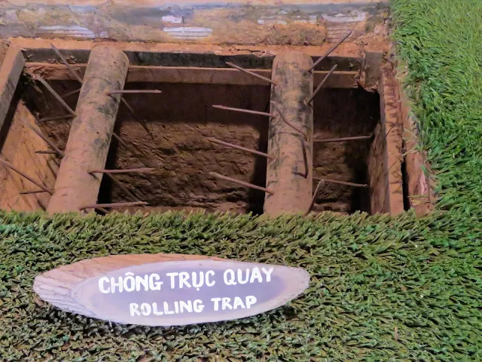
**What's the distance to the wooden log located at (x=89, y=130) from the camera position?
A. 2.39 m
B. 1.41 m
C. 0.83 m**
A

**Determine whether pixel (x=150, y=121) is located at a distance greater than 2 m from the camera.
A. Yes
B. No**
A

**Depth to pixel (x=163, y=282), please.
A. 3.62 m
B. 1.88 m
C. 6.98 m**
B

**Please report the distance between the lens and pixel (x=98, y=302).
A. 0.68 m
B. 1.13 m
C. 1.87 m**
C

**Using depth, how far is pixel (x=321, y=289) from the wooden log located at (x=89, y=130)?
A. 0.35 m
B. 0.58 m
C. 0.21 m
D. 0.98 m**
D

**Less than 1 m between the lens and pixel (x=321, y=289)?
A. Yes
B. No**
B

